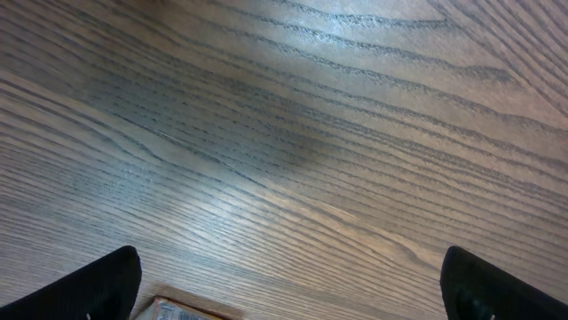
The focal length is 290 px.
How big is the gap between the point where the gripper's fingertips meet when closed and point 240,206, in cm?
8.8

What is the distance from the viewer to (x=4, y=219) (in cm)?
16.3

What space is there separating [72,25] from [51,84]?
3.0 cm

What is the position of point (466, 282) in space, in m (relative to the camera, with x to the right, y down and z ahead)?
(0.048, 0.032, 0.076)

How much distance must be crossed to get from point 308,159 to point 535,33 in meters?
0.136

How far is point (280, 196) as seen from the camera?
0.178m

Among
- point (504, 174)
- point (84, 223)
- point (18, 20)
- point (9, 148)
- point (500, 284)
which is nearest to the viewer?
point (500, 284)

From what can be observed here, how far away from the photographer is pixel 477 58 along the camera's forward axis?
0.497 ft

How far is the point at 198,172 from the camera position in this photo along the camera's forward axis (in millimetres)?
163

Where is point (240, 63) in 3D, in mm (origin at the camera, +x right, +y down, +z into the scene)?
(-22, -47, 139)

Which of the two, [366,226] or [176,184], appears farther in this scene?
[366,226]

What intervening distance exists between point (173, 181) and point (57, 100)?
67 mm

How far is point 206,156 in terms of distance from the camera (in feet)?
0.523

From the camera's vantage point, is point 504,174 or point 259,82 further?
point 504,174

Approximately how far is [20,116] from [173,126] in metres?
0.071

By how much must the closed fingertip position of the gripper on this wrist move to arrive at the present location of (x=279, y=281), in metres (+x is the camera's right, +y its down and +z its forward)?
(-0.004, 0.056, 0.120)

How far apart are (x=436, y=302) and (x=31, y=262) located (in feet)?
1.016

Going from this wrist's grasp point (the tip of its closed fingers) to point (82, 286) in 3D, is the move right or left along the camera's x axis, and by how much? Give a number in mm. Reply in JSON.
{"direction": "left", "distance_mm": 49}

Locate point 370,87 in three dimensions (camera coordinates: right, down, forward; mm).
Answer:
(45, -39, 152)

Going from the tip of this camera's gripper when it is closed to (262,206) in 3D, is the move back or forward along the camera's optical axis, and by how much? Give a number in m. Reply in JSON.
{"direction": "forward", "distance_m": 0.085}

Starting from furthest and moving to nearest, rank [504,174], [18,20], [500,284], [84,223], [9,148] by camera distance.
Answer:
[504,174] > [84,223] > [9,148] > [18,20] > [500,284]

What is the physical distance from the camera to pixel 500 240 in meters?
0.224

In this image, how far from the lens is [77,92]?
13.6cm

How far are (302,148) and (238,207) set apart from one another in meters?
0.054

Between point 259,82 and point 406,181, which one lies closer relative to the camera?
point 259,82

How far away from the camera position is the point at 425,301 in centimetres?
25.2

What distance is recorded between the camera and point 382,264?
0.724 ft
